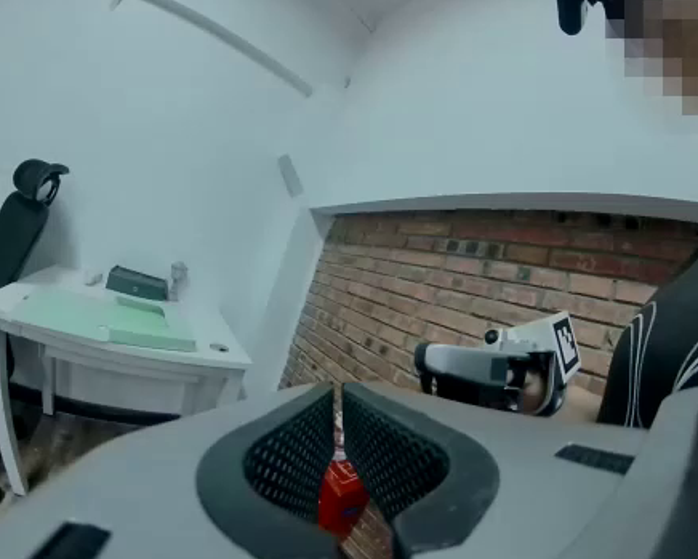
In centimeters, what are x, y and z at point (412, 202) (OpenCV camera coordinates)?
(22.0, -26.2, 79.6)

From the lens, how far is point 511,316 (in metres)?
0.583

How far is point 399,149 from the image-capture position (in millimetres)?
852

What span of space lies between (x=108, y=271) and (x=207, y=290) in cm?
47.9

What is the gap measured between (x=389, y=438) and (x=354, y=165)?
3.669ft

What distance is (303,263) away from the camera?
1253 mm

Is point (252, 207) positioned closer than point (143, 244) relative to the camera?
No

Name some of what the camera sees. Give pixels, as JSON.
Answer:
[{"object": "table", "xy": [111, 354]}]

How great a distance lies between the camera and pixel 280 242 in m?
1.219

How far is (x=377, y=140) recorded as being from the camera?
0.964 m

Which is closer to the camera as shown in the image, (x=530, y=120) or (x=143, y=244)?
(x=530, y=120)

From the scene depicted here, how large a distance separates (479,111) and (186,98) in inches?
49.69

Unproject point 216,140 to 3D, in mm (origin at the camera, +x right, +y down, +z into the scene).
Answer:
(-645, -685, 979)

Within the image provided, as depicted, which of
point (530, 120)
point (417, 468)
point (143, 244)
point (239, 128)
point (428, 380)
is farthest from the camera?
point (239, 128)

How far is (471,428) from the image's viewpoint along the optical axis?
2.64 inches

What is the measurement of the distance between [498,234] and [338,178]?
754mm

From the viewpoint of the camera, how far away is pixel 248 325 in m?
1.217

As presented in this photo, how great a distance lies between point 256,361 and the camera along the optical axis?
118.3 centimetres
